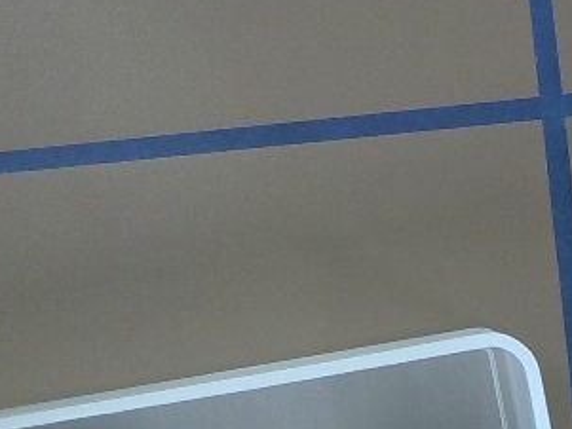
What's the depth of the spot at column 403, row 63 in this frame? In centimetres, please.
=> 38.2cm.
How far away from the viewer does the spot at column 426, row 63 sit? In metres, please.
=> 0.379m.
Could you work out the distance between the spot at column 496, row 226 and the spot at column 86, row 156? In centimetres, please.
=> 18.6cm.
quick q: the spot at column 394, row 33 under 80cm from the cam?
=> Yes.
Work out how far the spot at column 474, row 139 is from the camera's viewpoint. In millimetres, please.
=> 374mm.
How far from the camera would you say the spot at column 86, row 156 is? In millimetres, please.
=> 414mm.
